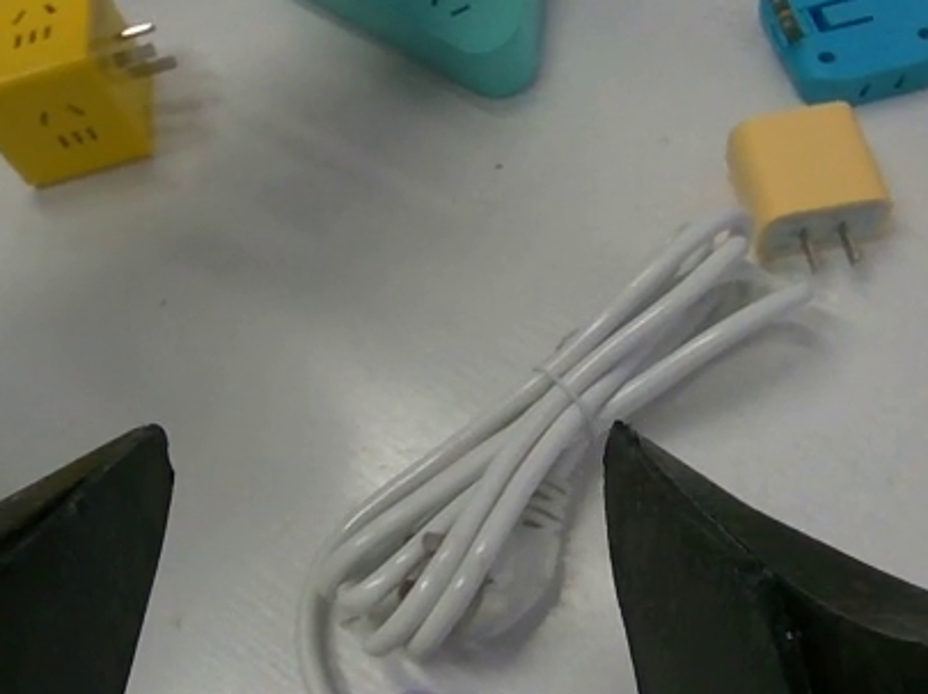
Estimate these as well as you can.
the on-screen vertical direction for getting the blue adapter at 855,21 to the small orange charger is down
On the horizontal axis of the image, the yellow cube adapter at 58,76 is positioned relative to the gripper on the left.
Left/right direction to push the yellow cube adapter at 58,76 to the small orange charger: right.
The horizontal direction the yellow cube adapter at 58,76 must move in the image to reach the blue adapter at 855,21 is right.
In this shot, the vertical image direction of the small orange charger with respect to the yellow cube adapter at 58,76 is down.
